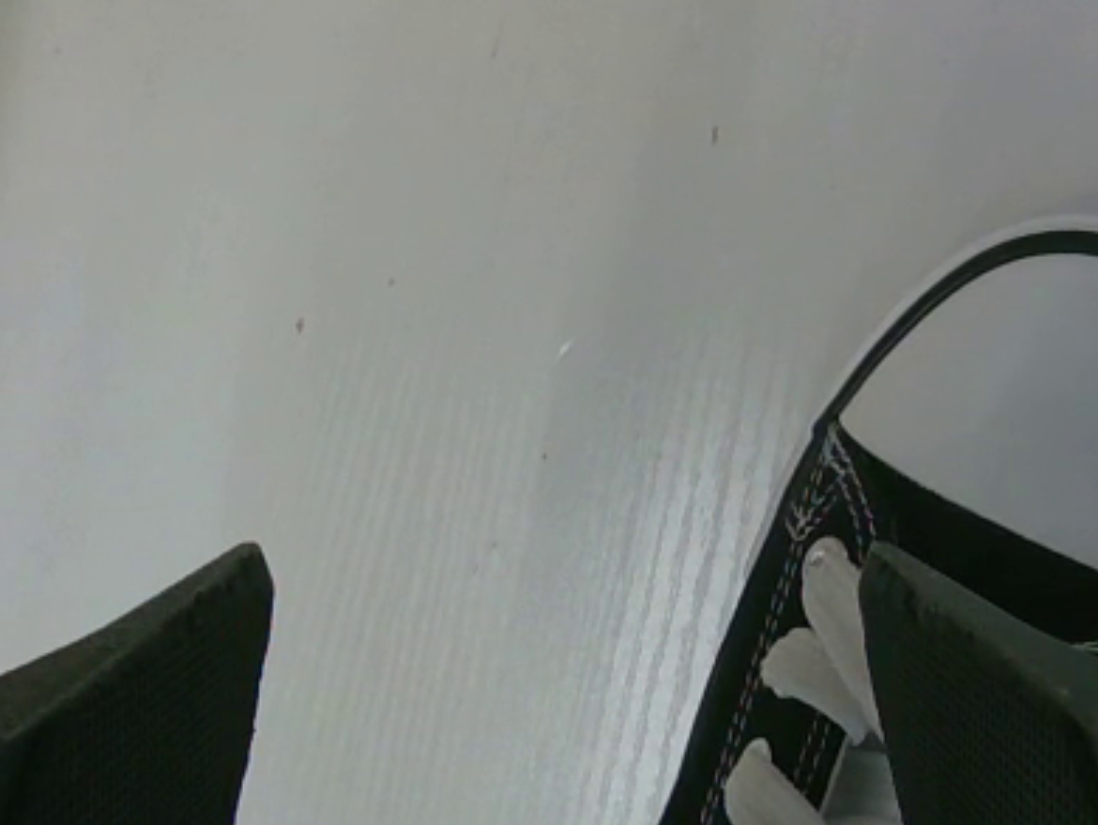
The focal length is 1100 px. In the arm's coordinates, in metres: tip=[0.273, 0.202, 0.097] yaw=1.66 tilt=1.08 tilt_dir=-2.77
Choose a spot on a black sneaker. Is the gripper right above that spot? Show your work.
Black sneaker: pixel (1076, 418)
Where the gripper would land: (756, 574)
Error right in the image ≈ 0.063 m
Error up in the image ≈ 0.022 m
Image right, in the arm's axes = (cos(yaw), sin(yaw)) = (cos(1.66), sin(1.66)) = (-0.089, 0.996)
Image up, in the arm's axes = (-sin(yaw), cos(yaw)) = (-0.996, -0.089)
Move = error right × image right + error up × image up = 0.063 × (-0.089, 0.996) + 0.022 × (-0.996, -0.089) = (-0.028, 0.061) m
New position = tip + move = (0.273, 0.202) + (-0.028, 0.061) = (0.245, 0.263) m
Length of the move = √((-0.028)² + 0.061²) = 0.067 m
Lined up (within 0.02 m)? 0.067 ≥ 0.02, so no
